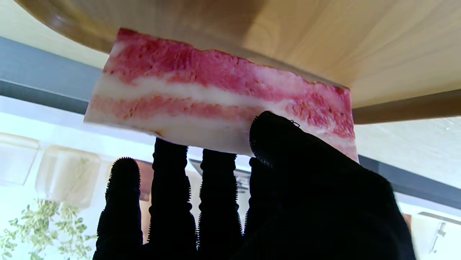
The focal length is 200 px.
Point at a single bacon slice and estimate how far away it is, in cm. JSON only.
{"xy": [216, 94], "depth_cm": 10.3}
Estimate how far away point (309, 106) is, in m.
0.115
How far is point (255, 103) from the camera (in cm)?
10.7
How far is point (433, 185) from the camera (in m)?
0.564
